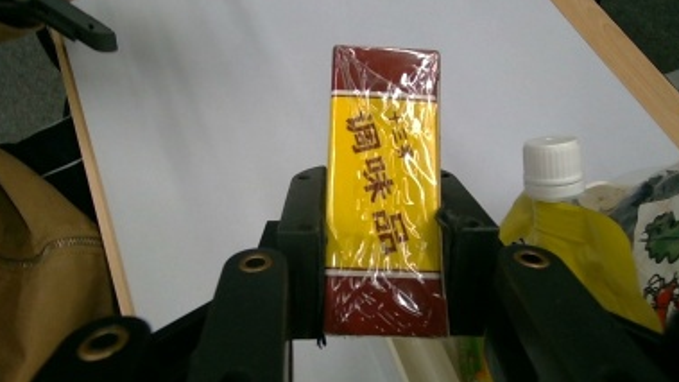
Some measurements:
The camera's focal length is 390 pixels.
[request] Sweeping across the image from its left edge, which of the yellow seasoning pouch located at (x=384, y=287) or the white cap located at (x=552, y=174) would the gripper draw level with first?
[reply] the yellow seasoning pouch
[request] If the goal is to get the white cap located at (x=552, y=174) nearer the photo's vertical midline, should I tap its left or right side?
[reply] right
[request] To get the yellow seasoning pouch sharp after focusing on the white cap located at (x=552, y=174), would the focus have to move closer in?
[reply] yes
[request] Of the statements the yellow seasoning pouch is nearer or the white cap located at (x=552, y=174) is nearer, regarding closeness to the lens, which one is an error?
[reply] the white cap is nearer
[request] If a horizontal line swept up the image from its bottom edge, which would it touch first, the white cap located at (x=552, y=174) or the yellow seasoning pouch?
[reply] the yellow seasoning pouch
